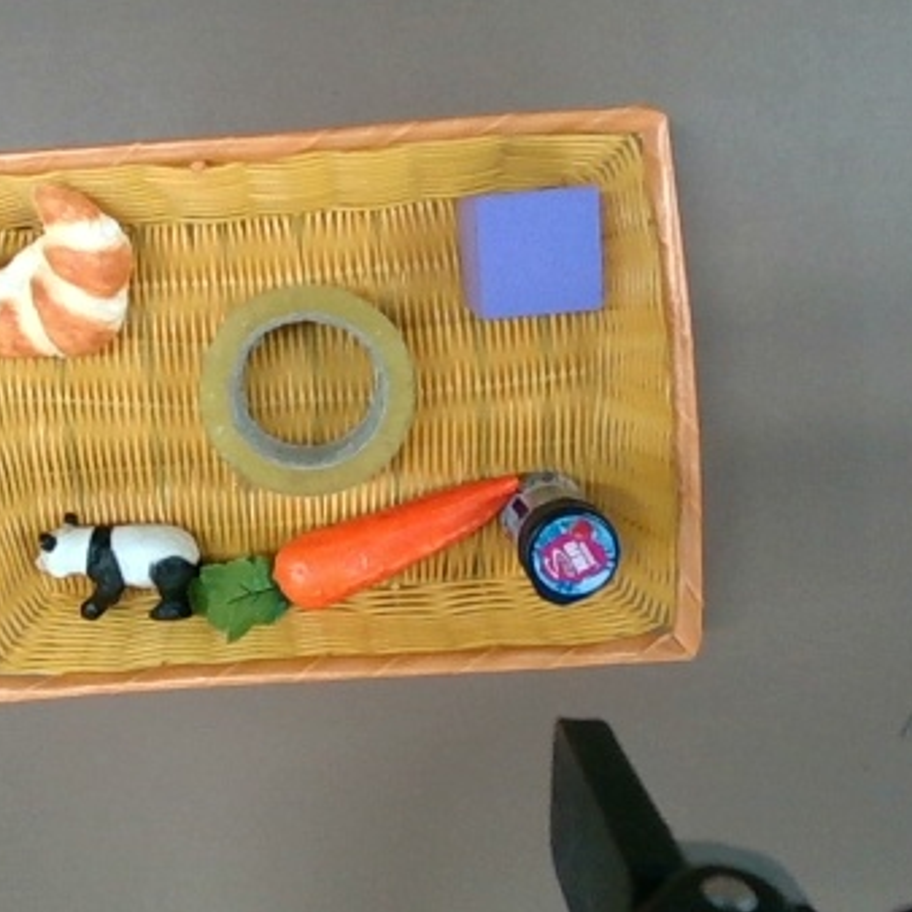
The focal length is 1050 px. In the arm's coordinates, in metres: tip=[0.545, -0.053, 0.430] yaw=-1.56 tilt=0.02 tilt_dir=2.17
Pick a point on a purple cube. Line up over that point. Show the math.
Purple cube: at (527, 241)
Spot straight below the gripper: (307, 419)
Offset right in the image ≈ 0.112 m
Offset up in the image ≈ 0.097 m
Image right, in the arm's axes = (cos(yaw), sin(yaw)) = (cos(-1.56), sin(-1.56)) = (0.011, -1.000)
Image up, in the arm's axes = (-sin(yaw), cos(yaw)) = (1.000, 0.011)
Move = offset right × image right + offset up × image up = 0.112 × (0.011, -1.000) + 0.097 × (1.000, 0.011) = (0.098, -0.111) m
New position = tip + move = (0.545, -0.053) + (0.098, -0.111) = (0.643, -0.164) m
Length of the move = √(0.098² + (-0.111)²) = 0.148 m
Lined up already (within 0.02 m)? 0.148 ≥ 0.02, so no
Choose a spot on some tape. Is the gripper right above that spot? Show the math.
Tape: at (281, 468)
Spot straight below the gripper: (307, 419)
Offset right in the image ≈ -0.012 m
Offset up in the image ≈ -0.019 m
Image right, in the arm's axes = (cos(yaw), sin(yaw)) = (cos(-1.56), sin(-1.56)) = (0.011, -1.000)
Image up, in the arm's axes = (-sin(yaw), cos(yaw)) = (1.000, 0.011)
Move = offset right × image right + offset up × image up = -0.012 × (0.011, -1.000) + (-0.019) × (1.000, 0.011) = (-0.019, 0.012) m
New position = tip + move = (0.545, -0.053) + (-0.019, 0.012) = (0.526, -0.041) m
Length of the move = √((-0.019)² + 0.012²) = 0.022 m
Lined up (within 0.02 m)? 0.022 ≥ 0.02, so no
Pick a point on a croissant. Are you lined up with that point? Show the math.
Croissant: at (60, 295)
Spot straight below the gripper: (307, 419)
Offset right in the image ≈ -0.124 m
Offset up in the image ≈ 0.073 m
Image right, in the arm's axes = (cos(yaw), sin(yaw)) = (cos(-1.56), sin(-1.56)) = (0.011, -1.000)
Image up, in the arm's axes = (-sin(yaw), cos(yaw)) = (1.000, 0.011)
Move = offset right × image right + offset up × image up = -0.124 × (0.011, -1.000) + 0.073 × (1.000, 0.011) = (0.072, 0.125) m
New position = tip + move = (0.545, -0.053) + (0.072, 0.125) = (0.617, 0.072) m
Length of the move = √(0.072² + 0.125²) = 0.144 m
Lined up (within 0.02 m)? 0.144 ≥ 0.02, so no
